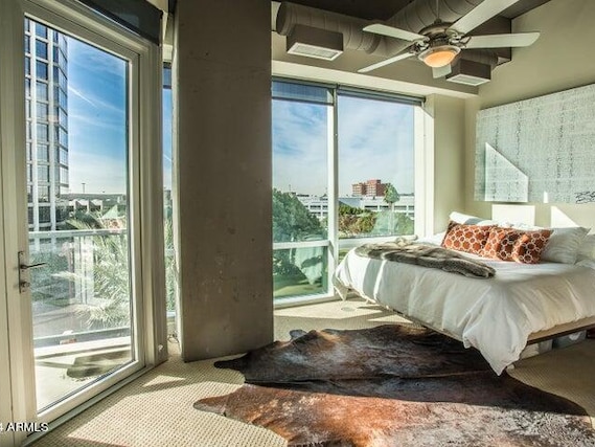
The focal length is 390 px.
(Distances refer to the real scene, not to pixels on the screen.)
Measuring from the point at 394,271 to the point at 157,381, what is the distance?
2184mm

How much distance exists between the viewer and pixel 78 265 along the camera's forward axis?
2476mm

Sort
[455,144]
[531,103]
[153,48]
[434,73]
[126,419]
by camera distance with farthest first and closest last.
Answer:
1. [455,144]
2. [531,103]
3. [434,73]
4. [153,48]
5. [126,419]

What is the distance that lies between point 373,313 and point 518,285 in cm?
176

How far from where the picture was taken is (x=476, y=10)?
2.37 m

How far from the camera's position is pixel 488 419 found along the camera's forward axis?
7.13 feet

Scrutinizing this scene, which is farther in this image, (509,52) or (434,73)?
(509,52)

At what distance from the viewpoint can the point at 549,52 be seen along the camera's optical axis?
13.5 ft

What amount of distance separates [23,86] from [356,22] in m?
2.75

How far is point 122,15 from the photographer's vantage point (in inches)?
100

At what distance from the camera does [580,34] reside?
3.83m

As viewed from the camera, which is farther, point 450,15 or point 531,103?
point 531,103

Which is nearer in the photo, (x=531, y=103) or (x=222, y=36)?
(x=222, y=36)

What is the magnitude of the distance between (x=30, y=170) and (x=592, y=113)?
4644mm

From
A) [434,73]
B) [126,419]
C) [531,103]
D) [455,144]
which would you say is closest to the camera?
[126,419]

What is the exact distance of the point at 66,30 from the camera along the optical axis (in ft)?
7.51

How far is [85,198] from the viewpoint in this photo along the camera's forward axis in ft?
8.20

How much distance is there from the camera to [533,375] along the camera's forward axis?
8.87 feet

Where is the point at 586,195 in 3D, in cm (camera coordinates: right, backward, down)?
(287, -381, -28)

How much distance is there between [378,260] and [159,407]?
7.81 feet

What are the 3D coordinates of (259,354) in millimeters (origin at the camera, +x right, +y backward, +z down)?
(-296, -3090, 1034)

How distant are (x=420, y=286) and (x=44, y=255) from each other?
8.89 ft

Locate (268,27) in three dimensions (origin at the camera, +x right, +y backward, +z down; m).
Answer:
(-0.24, -3.18, -1.59)
